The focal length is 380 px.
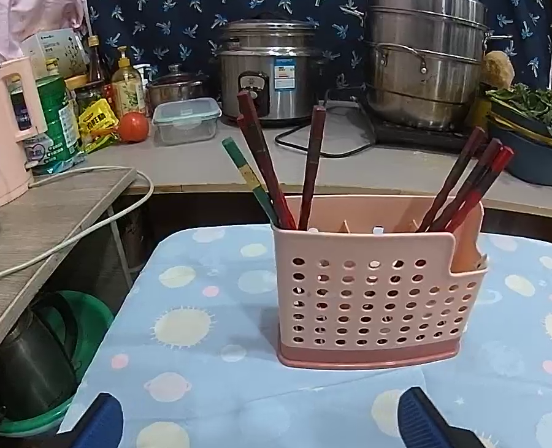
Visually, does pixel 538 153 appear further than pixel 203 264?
Yes

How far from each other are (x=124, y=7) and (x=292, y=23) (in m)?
0.590

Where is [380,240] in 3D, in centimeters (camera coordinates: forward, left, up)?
(26.0, -7.4, -1.0)

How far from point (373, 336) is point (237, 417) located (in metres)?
0.137

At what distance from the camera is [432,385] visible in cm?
30.2

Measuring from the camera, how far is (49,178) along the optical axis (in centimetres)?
59.4

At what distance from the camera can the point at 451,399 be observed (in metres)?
0.285

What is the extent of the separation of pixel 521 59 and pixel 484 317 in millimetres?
918

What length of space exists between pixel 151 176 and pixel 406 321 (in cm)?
51.9

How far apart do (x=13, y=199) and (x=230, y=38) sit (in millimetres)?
578

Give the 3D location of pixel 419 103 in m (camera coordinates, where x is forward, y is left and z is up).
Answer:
(0.730, -0.301, 0.262)

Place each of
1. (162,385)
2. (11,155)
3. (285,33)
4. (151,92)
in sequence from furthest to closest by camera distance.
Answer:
(151,92) → (285,33) → (11,155) → (162,385)

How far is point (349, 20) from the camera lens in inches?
38.40

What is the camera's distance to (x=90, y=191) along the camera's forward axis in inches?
21.54

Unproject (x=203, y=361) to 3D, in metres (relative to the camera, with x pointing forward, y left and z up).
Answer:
(0.340, 0.069, -0.131)

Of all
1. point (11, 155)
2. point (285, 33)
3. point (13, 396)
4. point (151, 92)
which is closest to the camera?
point (13, 396)

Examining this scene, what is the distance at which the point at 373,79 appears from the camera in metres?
0.792

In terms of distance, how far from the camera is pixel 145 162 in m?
0.717

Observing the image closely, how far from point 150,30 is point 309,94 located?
580 millimetres

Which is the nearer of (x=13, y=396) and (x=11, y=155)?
(x=13, y=396)

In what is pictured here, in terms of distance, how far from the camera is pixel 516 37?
85.3 cm

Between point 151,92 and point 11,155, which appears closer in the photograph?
point 11,155

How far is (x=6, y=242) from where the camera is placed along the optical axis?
427 millimetres
